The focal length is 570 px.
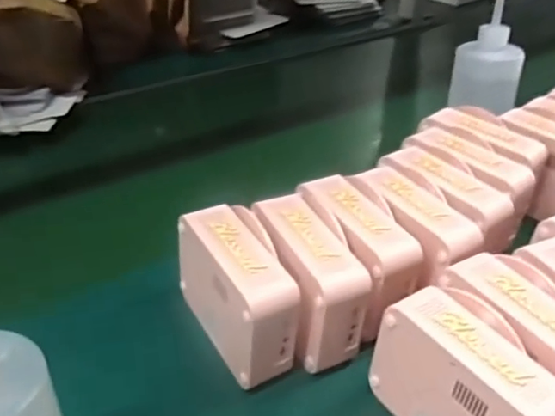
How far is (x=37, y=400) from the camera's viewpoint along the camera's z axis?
305 mm

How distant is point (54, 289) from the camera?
791 mm

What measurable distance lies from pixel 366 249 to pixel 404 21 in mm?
835

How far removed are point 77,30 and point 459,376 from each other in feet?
2.313

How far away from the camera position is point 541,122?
61.9 centimetres

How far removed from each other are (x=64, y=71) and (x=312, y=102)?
47.5 cm

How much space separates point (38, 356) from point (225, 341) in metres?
0.177

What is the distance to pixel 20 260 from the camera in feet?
2.503

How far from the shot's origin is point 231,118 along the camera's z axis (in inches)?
41.60

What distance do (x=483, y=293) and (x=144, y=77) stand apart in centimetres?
71.8

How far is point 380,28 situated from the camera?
1130mm

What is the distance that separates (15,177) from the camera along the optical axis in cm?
74.7

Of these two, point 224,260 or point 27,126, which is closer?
point 224,260

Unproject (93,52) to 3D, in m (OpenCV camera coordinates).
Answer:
(-0.294, -0.248, 0.891)

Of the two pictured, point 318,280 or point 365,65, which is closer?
point 318,280

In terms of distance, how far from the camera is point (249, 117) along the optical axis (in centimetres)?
107.7

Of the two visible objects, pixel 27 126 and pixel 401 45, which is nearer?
pixel 27 126

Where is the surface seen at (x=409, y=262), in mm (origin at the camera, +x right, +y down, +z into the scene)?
(103, 43, 457)

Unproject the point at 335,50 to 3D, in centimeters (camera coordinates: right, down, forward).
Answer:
(11.3, -31.2, 112.5)

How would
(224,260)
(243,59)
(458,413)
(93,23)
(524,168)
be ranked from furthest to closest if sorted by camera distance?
(243,59) → (93,23) → (524,168) → (224,260) → (458,413)

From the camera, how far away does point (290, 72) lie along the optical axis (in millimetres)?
1106

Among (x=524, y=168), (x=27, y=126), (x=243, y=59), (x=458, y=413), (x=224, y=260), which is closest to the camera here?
(x=458, y=413)

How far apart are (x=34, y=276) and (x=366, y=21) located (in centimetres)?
78.2
